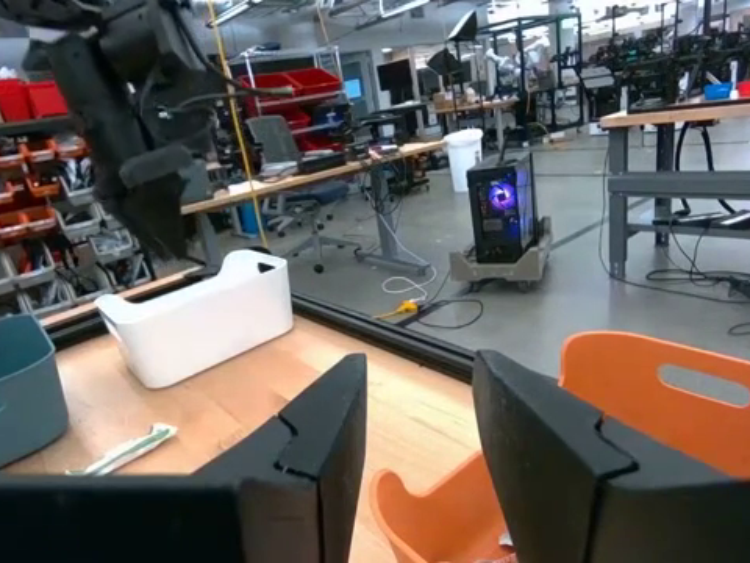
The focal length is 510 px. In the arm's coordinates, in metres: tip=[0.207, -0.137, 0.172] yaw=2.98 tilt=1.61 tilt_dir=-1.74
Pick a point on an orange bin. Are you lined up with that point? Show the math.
Orange bin: pixel (713, 408)
Where the gripper would land, going straight down: below the image
Offset right in the image ≈ 0.159 m
Offset up in the image ≈ 0.145 m
Image right, in the arm's axes = (cos(yaw), sin(yaw)) = (cos(2.98), sin(2.98)) = (-0.987, 0.161)
Image up, in the arm's axes = (-sin(yaw), cos(yaw)) = (-0.161, -0.987)
Move = offset right * image right + offset up * image up = 0.159 * (-0.987, 0.161) + 0.145 * (-0.161, -0.987) = (-0.180, -0.118) m
Target = tip + move = (0.207, -0.137) + (-0.180, -0.118) = (0.027, -0.255) m
Length of the move = sqrt((-0.180)^2 + (-0.118)^2) = 0.215 m
Lined up (within 0.02 m)? 0.215 >= 0.02, so no
